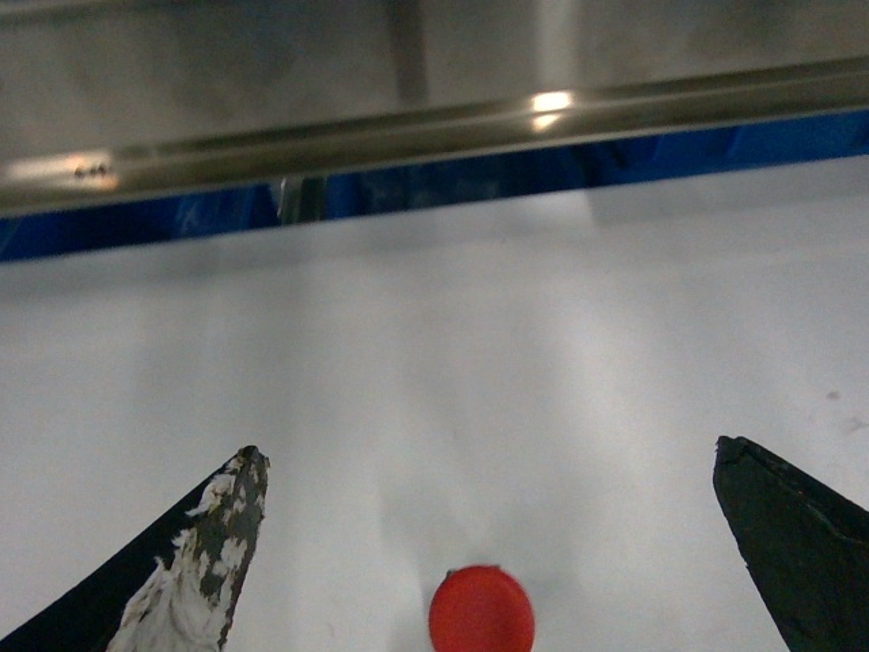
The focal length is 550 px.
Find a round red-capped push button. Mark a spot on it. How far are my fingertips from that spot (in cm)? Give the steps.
Where the fingertips would meet: pixel (494, 462), depth ≈ 10.0 cm
Round red-capped push button: pixel (479, 613), depth ≈ 19.3 cm
Ahead = object depth - fingertip depth = 19.3 - 10.0 = 9.3 cm
Right of the fingertips ≈ 0.3 cm
Down from the fingertips ≈ 7.5 cm
Total distance = sqrt(ahead^2 + right^2 + down^2) = sqrt(9.3^2 + 0.3^2 + 7.5^2) = 12.0 cm
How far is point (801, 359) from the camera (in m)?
0.315
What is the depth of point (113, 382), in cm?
32.9
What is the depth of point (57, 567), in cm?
28.0
